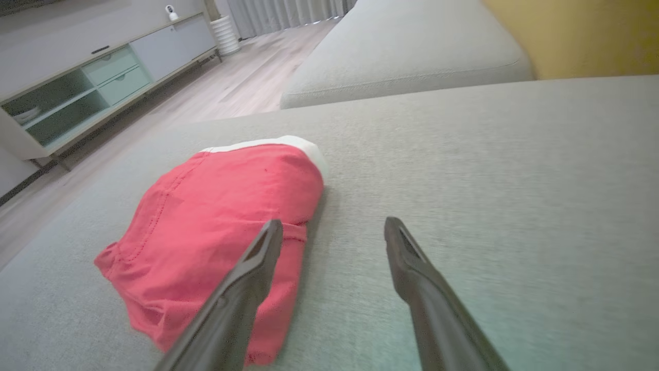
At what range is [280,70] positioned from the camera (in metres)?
2.02

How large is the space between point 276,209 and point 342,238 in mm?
59

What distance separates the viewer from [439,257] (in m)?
0.17

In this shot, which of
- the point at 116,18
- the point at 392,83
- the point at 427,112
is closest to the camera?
the point at 427,112

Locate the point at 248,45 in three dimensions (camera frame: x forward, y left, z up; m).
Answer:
(3.230, 1.049, 2.069)

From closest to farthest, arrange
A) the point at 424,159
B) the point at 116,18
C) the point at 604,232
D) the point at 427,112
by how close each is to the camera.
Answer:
the point at 604,232, the point at 424,159, the point at 427,112, the point at 116,18

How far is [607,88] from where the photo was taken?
0.27 metres

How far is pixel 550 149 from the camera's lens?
210 mm

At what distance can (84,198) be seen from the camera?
403 mm

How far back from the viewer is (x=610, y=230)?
6.01 inches

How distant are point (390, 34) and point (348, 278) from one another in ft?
2.22

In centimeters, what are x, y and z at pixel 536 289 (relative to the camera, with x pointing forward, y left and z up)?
(14.3, -12.0, -4.8)

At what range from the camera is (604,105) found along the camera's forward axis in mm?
240

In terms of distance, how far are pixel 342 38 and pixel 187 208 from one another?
750 mm

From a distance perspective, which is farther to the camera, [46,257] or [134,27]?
[134,27]

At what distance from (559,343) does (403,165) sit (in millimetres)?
165

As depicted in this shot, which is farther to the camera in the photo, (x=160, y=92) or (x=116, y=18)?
(x=160, y=92)

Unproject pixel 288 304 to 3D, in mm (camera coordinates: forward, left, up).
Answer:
(161, 27, -63)

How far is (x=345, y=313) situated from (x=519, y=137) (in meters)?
0.22

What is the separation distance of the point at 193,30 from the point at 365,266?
3.21 meters

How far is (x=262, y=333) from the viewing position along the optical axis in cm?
15.0

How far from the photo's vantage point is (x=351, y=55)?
0.60m

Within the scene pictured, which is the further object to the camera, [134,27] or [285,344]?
[134,27]
